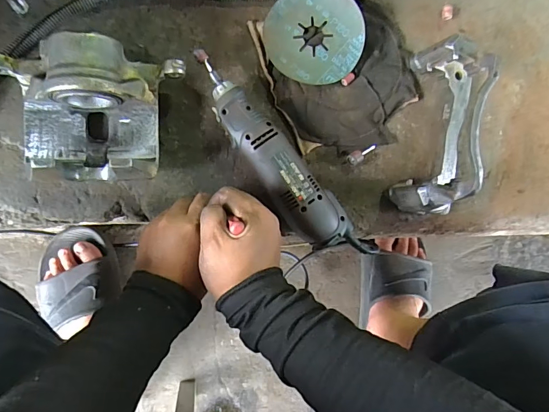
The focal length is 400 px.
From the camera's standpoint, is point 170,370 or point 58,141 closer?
point 58,141

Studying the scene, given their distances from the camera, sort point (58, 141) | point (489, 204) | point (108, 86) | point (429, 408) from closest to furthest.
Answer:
point (429, 408) < point (108, 86) < point (58, 141) < point (489, 204)

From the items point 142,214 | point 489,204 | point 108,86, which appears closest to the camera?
point 108,86

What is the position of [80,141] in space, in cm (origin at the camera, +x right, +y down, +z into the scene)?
(-19.5, -6.5, 39.8)

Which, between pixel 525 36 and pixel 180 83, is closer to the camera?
pixel 180 83

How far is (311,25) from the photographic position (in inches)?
17.77

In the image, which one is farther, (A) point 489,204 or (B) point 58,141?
(A) point 489,204

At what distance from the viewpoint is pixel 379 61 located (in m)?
0.467

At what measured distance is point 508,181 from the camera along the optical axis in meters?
0.502

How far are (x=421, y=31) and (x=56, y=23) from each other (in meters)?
0.410

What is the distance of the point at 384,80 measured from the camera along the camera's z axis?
46.6 cm

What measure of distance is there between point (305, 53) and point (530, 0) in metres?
0.306

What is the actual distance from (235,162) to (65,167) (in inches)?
6.58

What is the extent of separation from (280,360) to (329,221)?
0.559 ft

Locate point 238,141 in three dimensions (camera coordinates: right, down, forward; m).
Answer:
(-0.037, -0.066, 0.406)

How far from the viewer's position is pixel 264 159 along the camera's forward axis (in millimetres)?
404

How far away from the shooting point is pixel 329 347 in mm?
270

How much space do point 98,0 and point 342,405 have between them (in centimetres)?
43.6

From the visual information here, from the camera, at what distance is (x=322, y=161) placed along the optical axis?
0.459 metres

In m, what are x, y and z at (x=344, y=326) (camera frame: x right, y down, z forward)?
(0.048, 0.083, 0.283)

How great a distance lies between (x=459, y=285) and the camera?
0.744 m

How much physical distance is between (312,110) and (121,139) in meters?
0.207

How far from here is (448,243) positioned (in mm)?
728
